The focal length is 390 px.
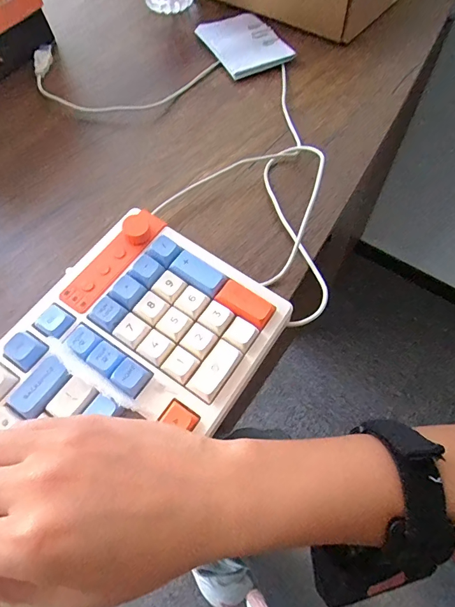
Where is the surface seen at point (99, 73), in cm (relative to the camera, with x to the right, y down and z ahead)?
(-14.2, -25.4, 43.6)

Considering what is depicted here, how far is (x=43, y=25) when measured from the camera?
0.44m

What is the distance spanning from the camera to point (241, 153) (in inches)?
14.32

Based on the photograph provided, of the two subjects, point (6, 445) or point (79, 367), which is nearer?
point (6, 445)

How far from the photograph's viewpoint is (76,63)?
444 millimetres

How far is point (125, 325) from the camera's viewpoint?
0.801ft

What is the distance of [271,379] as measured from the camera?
3.356 ft

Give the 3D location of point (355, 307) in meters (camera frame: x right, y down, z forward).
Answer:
(0.343, 0.009, 1.056)

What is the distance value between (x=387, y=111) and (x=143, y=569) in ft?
1.34

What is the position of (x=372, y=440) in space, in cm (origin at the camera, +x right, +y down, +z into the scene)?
(8.0, 7.6, 21.7)

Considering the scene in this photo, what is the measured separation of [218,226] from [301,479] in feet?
0.66

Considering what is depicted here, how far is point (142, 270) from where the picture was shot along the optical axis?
0.26m

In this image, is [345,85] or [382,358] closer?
[345,85]

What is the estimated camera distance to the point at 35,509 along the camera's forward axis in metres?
0.15

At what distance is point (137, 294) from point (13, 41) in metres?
0.37

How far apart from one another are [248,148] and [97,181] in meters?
0.14

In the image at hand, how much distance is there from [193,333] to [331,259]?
878 mm

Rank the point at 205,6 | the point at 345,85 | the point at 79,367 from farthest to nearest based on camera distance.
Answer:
the point at 205,6, the point at 345,85, the point at 79,367

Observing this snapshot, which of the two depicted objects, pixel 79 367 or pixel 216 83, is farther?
pixel 216 83

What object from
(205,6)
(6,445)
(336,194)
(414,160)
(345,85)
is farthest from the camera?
(414,160)

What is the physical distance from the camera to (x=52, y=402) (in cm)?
22.2

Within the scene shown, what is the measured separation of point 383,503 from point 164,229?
0.691ft

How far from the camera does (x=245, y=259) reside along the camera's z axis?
0.30 metres
